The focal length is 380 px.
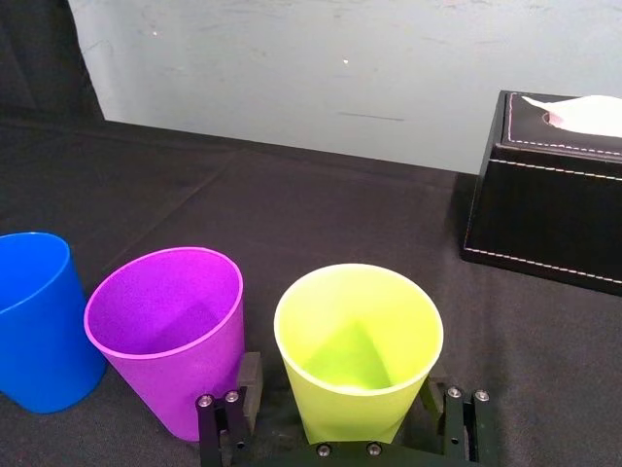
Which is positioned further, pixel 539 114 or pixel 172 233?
pixel 172 233

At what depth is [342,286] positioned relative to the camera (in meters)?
0.174

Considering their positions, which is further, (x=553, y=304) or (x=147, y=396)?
(x=553, y=304)

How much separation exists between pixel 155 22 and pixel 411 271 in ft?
2.447

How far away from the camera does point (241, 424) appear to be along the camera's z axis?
0.463 ft

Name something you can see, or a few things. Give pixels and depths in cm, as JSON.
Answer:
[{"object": "yellow-green cup", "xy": [359, 336], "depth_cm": 18.8}, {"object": "purple cup", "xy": [170, 322], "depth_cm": 20.1}, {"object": "blue cup", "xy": [34, 311], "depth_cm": 16.3}]

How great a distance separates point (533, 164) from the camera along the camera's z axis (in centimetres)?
23.8

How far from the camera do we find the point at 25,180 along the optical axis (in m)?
0.415

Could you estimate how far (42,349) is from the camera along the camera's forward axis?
0.571 feet

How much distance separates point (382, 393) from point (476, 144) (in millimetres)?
602

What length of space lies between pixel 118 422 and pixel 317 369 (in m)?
0.109

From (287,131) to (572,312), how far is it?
0.623m

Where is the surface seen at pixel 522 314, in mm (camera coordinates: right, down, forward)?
(139, 50, 254)

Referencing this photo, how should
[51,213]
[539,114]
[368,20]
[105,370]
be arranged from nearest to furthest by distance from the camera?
[105,370] → [539,114] → [51,213] → [368,20]

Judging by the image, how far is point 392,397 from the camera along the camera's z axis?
0.141 m

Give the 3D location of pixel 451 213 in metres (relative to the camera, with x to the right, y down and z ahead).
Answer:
(0.126, -0.024, 0.352)

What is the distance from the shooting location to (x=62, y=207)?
371mm

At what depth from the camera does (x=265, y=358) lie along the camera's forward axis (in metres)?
0.231
